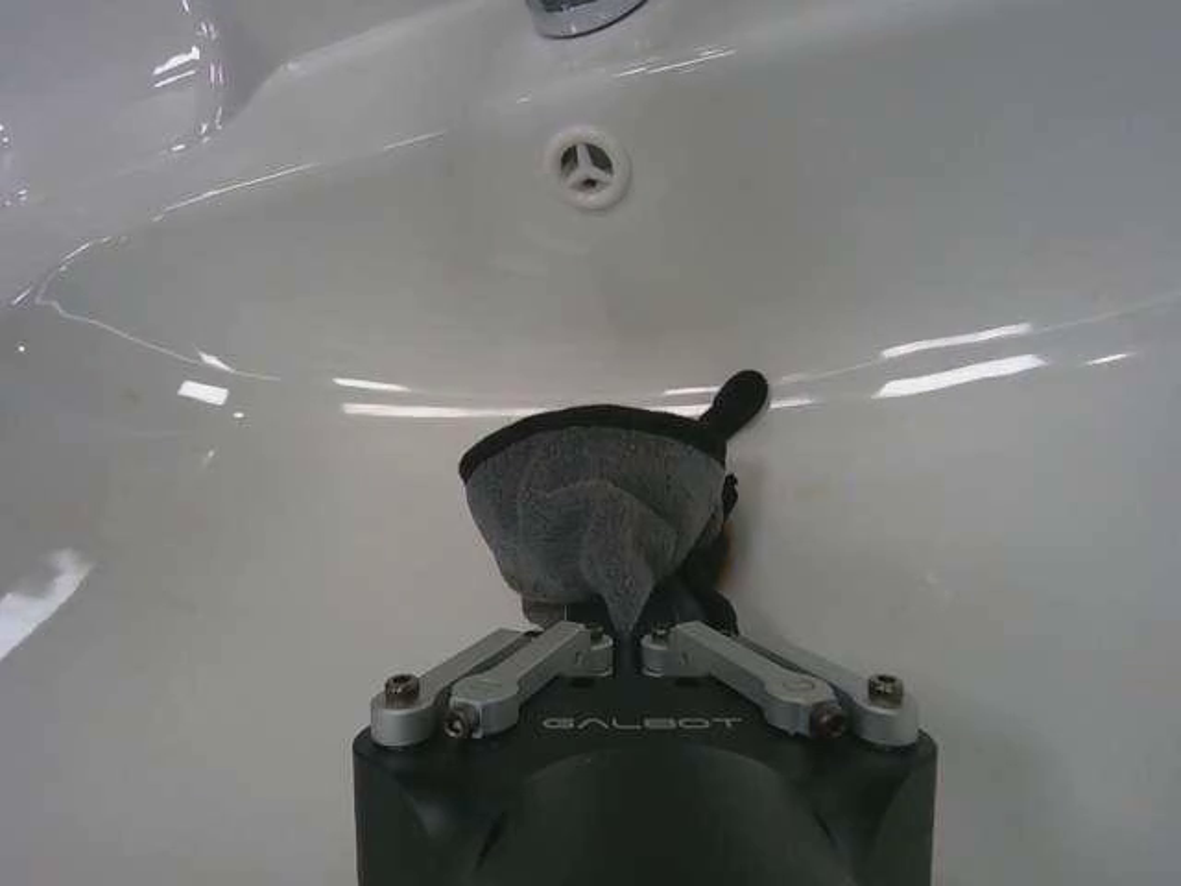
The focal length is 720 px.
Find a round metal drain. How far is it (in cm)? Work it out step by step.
Location: (587, 165)
Edge pixels: (567, 129), (611, 204)
Size in pixels = sqrt((611 - 567)^2 + (204 - 129)^2) = 87 px
True size: about 2.8 cm
Distance = focal length * true size / size in pixels = 720 * 2.8 / 87 = 23.2 cm
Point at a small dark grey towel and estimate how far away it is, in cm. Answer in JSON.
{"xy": [613, 536], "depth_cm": 17.1}
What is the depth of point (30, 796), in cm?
28.6
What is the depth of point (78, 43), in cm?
35.3
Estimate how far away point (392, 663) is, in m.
0.272
